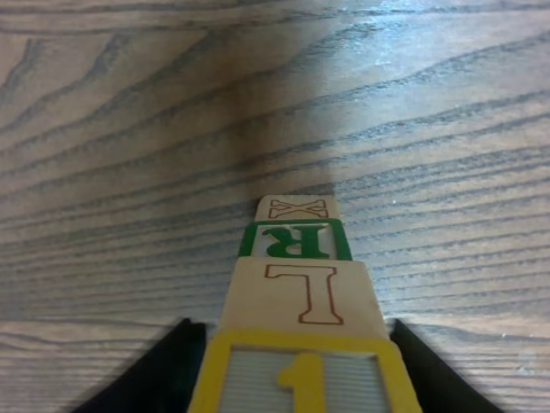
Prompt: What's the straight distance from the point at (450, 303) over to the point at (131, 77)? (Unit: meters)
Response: ~0.160 m

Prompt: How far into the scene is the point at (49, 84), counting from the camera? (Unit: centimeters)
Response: ~13.8 cm

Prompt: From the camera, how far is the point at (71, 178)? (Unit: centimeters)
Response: ~15.1 cm

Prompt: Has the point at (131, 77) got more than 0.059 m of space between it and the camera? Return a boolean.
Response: true

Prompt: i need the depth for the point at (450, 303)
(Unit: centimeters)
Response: ~16.2 cm

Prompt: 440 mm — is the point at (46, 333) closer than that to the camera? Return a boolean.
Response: true

